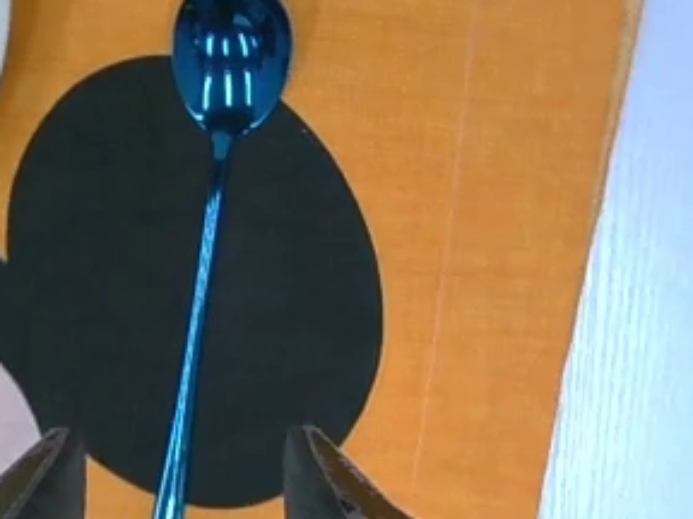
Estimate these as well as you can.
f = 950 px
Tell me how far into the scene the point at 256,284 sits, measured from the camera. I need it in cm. Around 33.3 centimetres.
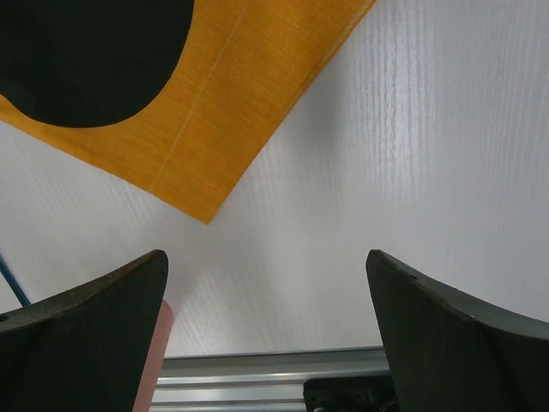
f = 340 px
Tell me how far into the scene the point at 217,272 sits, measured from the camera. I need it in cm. Around 26.3 centimetres.
